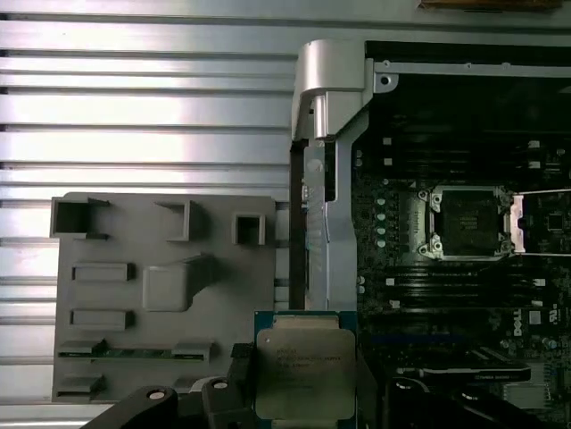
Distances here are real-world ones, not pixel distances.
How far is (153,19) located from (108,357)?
0.351 meters

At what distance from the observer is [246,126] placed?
0.376 metres

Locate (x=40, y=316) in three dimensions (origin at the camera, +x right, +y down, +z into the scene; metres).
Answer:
(-0.249, 0.101, 0.359)

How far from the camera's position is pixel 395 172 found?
1.162ft

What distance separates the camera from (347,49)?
20.6 centimetres

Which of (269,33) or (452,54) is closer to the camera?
(452,54)

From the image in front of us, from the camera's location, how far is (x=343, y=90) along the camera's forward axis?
207 millimetres

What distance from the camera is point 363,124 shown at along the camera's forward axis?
0.724 ft

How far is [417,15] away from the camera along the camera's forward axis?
1.273ft

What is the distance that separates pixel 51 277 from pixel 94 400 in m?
0.132

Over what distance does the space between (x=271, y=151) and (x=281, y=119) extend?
0.119ft

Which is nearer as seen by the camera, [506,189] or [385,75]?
[385,75]

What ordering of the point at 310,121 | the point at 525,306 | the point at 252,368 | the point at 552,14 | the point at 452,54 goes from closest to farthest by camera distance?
the point at 252,368 < the point at 452,54 < the point at 310,121 < the point at 525,306 < the point at 552,14

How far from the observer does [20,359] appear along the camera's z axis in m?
0.356

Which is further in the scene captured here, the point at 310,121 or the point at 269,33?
the point at 269,33

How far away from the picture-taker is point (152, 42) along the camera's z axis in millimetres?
378

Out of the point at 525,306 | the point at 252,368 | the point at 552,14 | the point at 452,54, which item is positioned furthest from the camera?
the point at 552,14

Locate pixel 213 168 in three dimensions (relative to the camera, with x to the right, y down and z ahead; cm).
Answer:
(-7.4, -5.2, 37.3)

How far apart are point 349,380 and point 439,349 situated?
211 mm

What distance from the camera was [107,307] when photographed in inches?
13.90

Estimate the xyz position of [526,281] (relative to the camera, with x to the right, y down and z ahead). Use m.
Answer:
(0.242, 0.063, 0.349)

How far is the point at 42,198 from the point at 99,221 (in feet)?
0.225

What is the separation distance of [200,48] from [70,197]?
0.203 metres
